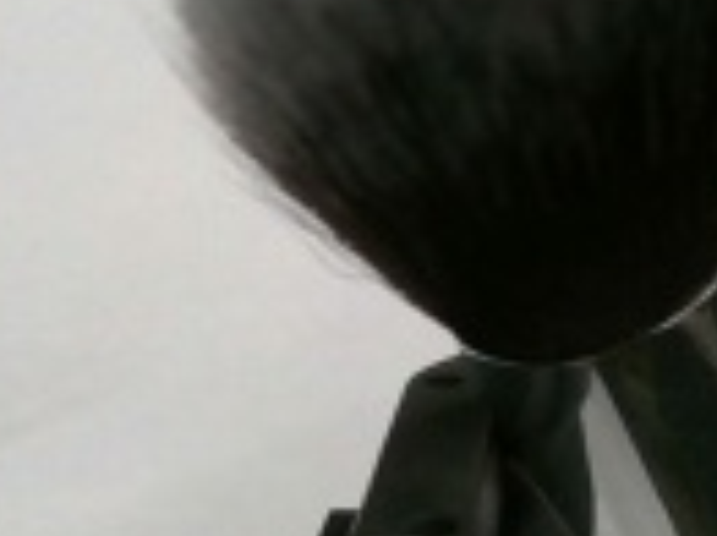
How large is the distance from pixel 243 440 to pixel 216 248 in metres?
0.062

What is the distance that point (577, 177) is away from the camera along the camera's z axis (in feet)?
0.273

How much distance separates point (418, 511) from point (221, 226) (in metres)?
0.231

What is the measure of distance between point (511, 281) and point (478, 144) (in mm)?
12

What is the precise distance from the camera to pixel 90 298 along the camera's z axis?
10.83 inches

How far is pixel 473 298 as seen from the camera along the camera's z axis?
0.089 meters

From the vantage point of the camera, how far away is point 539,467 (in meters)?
0.087

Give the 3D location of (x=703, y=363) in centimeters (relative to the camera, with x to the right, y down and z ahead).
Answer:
(2.4, 0.6, 7.9)

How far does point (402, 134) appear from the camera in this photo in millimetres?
82

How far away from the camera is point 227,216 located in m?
0.309

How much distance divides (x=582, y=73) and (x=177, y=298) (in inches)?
8.52

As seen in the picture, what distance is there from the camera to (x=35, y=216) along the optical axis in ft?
0.960

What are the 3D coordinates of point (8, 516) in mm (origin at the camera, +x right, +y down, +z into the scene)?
(-63, 46, 226)

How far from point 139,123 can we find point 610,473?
0.264 metres

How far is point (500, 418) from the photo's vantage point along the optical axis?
89 millimetres

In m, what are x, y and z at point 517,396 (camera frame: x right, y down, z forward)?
(0.012, 0.009, 0.086)

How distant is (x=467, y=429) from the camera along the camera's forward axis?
8.8 cm
